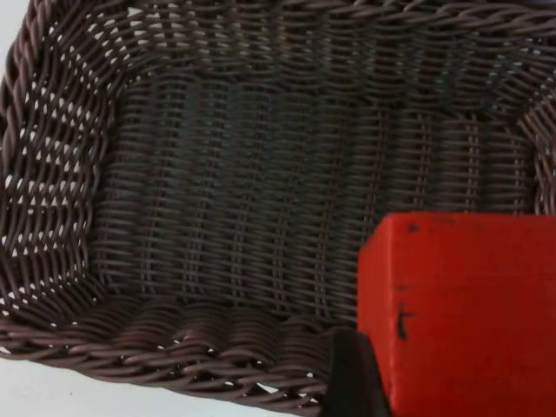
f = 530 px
Q: Let me know the depth of the point at (56, 95). (Unit: centimetres)
A: ~26.6 cm.
Q: Give me the depth of the point at (23, 89). (Unit: centimetres)
A: ~24.8 cm.
Q: From this vantage point, how far off is the point at (219, 85) in centimetres?
A: ~29.7 cm.
